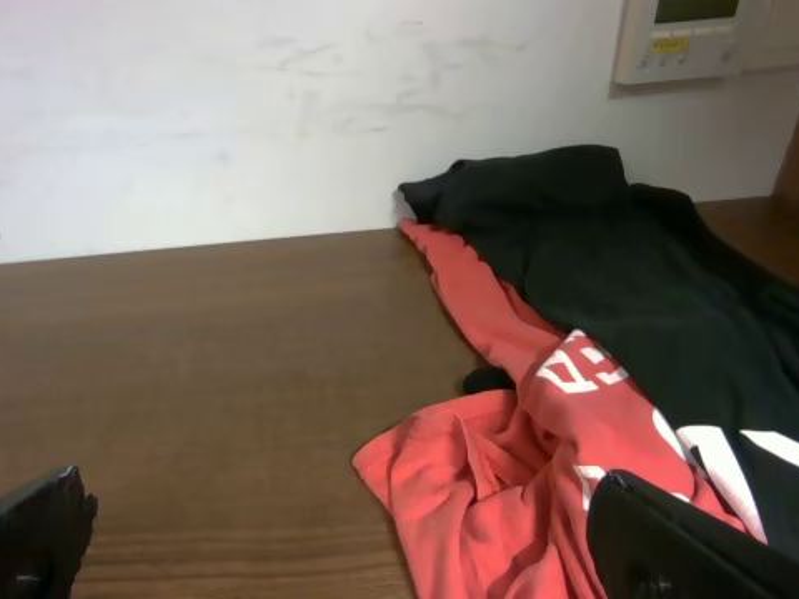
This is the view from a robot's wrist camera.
Centering the tool tip on the black T-shirt near [643, 265] calls for a sideways translation of 0.256m to the right.
Counting only the direction the gripper points, the black T-shirt near [643, 265] is ahead of the jaw tips by 0.356m.
